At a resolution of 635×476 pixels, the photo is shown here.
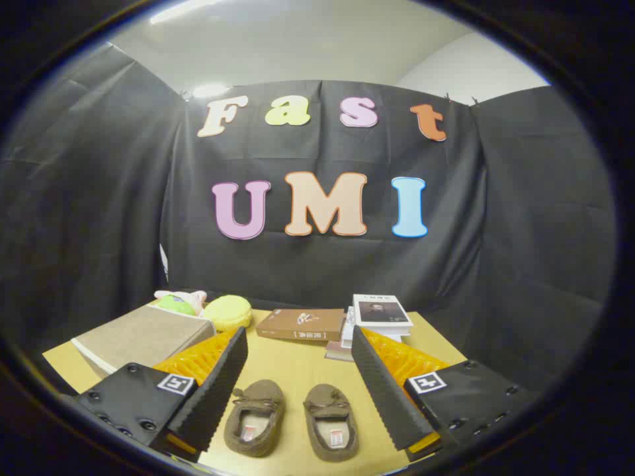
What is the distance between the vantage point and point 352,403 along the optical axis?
1.044ft

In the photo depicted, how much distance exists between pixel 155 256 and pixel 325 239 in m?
0.937

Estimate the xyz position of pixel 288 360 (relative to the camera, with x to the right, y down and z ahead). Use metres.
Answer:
(-0.074, 0.378, 0.492)

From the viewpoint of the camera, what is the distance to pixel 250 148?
976mm

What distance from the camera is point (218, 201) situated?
994 millimetres

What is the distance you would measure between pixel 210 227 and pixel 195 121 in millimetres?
769

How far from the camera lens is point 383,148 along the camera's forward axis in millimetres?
933

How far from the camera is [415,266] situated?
3.017ft

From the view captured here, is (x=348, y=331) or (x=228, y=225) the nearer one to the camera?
(x=348, y=331)

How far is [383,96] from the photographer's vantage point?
0.919 m

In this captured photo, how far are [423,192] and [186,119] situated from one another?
4.699 feet

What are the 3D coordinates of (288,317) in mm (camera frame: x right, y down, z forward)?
(-97, 304, 680)

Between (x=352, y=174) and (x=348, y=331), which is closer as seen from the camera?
(x=348, y=331)

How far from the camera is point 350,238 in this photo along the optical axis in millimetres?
957

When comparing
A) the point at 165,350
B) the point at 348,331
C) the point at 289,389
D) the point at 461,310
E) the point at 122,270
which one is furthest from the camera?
the point at 461,310

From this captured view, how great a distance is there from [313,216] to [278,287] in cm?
41.8

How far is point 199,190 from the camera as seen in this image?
0.986 meters

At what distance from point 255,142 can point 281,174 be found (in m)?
0.258

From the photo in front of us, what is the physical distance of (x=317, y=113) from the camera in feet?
3.110

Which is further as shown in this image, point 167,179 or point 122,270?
point 167,179

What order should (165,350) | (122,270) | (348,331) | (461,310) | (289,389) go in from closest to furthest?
(165,350) < (289,389) < (348,331) < (122,270) < (461,310)

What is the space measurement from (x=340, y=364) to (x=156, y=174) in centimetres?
131.4

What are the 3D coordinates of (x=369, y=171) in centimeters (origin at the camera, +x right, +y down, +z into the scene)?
(24.2, -35.3, 94.1)
